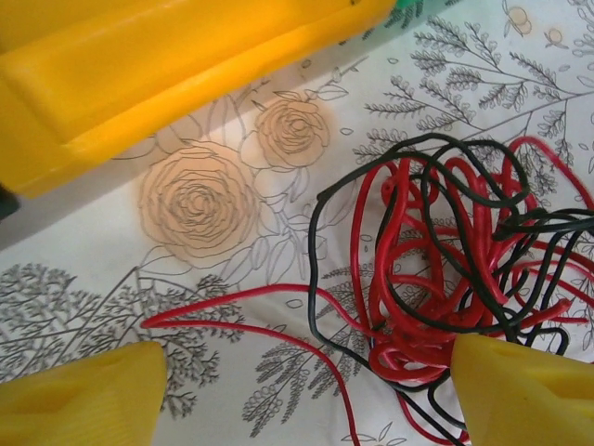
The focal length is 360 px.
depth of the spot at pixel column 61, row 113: 79 millimeters
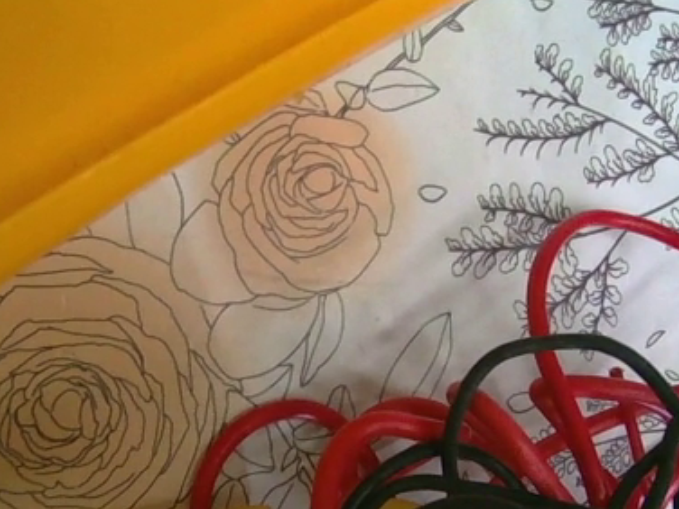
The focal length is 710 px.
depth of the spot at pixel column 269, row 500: 96 millimeters
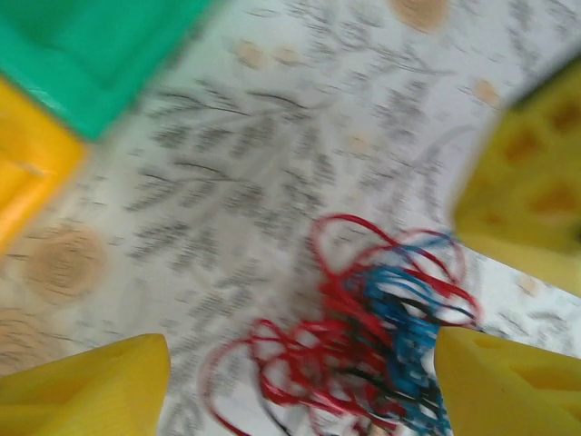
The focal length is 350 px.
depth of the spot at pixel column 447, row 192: 194 millimeters
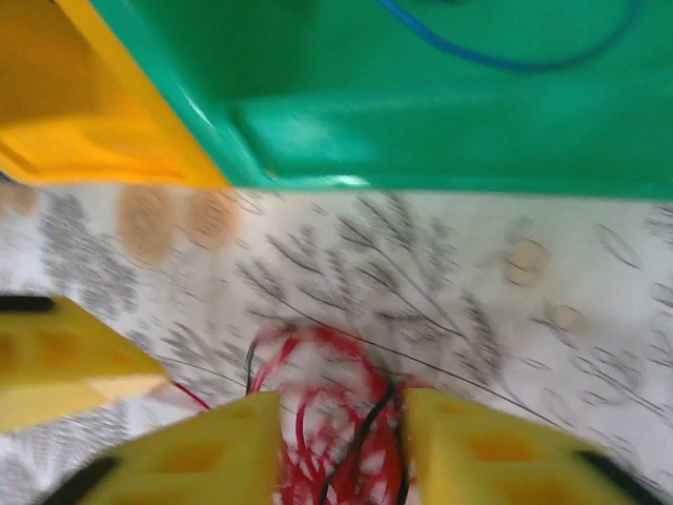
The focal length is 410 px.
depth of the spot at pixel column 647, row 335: 104 millimeters
